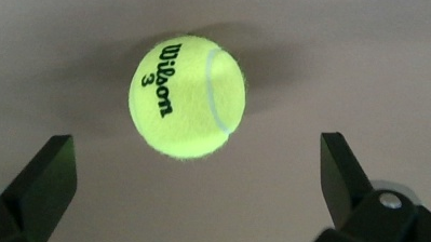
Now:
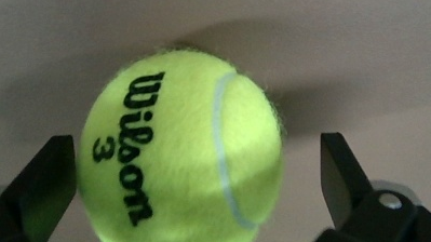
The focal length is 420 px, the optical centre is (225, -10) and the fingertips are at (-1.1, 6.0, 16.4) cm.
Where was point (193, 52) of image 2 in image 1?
[198, 36]
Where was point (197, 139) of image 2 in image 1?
[197, 76]
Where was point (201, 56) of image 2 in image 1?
[202, 38]
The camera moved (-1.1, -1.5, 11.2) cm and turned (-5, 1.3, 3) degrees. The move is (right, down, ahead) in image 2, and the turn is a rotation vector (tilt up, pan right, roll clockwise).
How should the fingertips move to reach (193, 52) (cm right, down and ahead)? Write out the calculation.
In image 1: (198, 36)
Lens distortion: small
Corrected for the turn = (198, 36) rotated by (5, -1.3, -3) degrees = (190, 1)
Shift in y = 1 - 52 = -51 px
Pixels from centre = 1 - (-10) = 11 px
Depth = (focal length × move down - pixels from centre × move ahead) / shift = (420 × (-1.5) - 11 × 11.2) / (-51) = (-630 - 123.2) / (-51) = -753.2 / (-51) = 14.8 cm
Right of the camera = (x - centre x) × depth / focal length = (193 - 225) × 14.8 / 420 = -1.1 cm
Down from the camera = (y - centre y) × depth / focal length = (52 - (-10)) × 14.8 / 420 = 2.2 cm
Offset = (right, down, depth) - fingertips = (-1.1, 2.2, 14.8) - (-1.1, 6.0, 16.4) = (0.0, -3.8, -1.6) cm
Between the fingers? no
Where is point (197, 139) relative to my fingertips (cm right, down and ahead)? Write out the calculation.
In image 1: (197, 76)
Lens distortion: small
Corrected for the turn = (197, 76) rotated by (5, -1.3, -3) degrees = (191, 40)
Shift in y = 40 - 139 = -99 px
Pixels from centre = 40 - (-10) = 50 px
Depth = (focal length × move down - pixels from centre × move ahead) / shift = (420 × (-1.5) - 50 × 11.2) / (-99) = (-630 - 560) / (-99) = -1190 / (-99) = 12.0 cm
Right of the camera = (x - centre x) × depth / focal length = (197 - 225) × 12.0 / 420 = -0.8 cm
Down from the camera = (y - centre y) × depth / focal length = (139 - (-10)) × 12.0 / 420 = 4.3 cm
Offset = (right, down, depth) - fingertips = (-0.8, 4.3, 12.0) - (-1.1, 6.0, 16.4) = (0.3, -1.7, -4.4) cm
Between the fingers? no
